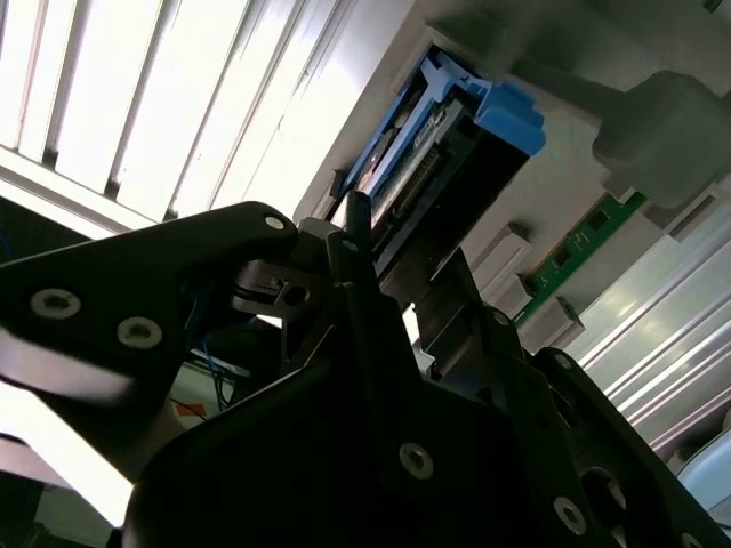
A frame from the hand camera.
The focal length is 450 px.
Looking at this photo, is pixel (238, 372) or pixel (272, 53) farther from where the picture was taken?
pixel (238, 372)

At what distance from the camera does pixel (688, 412) appear? Answer in cm. Just the number.
37.2

So is pixel (70, 207) further from the camera than 10 centimetres, would you say? Yes or no?
Yes.

